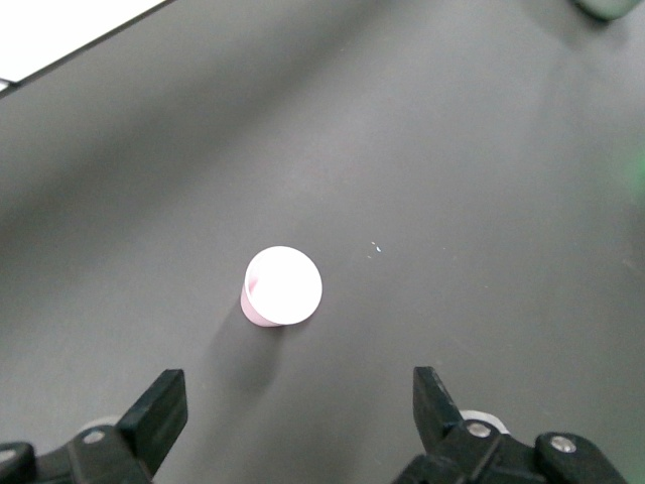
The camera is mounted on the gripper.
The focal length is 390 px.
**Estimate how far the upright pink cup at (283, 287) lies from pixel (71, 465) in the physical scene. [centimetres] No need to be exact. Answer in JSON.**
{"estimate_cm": 29}

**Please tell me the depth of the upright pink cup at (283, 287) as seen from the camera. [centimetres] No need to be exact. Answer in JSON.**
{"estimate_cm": 39}

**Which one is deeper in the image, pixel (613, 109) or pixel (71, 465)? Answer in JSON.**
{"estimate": "pixel (613, 109)"}

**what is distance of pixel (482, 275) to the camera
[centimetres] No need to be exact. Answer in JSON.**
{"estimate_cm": 58}

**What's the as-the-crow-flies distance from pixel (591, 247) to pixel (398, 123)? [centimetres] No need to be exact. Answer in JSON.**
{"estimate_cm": 42}

